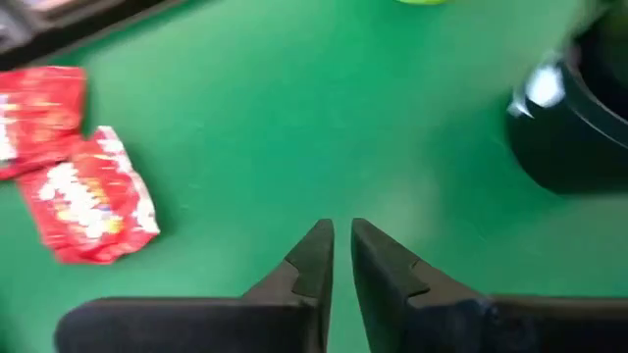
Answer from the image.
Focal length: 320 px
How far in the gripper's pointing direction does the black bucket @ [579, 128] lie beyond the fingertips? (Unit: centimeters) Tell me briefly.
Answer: 9 cm more.
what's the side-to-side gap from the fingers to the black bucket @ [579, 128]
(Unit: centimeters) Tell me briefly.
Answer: Roughly 15 cm right for the black bucket @ [579, 128].
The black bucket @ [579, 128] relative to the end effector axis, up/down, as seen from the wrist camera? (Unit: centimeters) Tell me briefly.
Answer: The black bucket @ [579, 128] is 2 cm up.
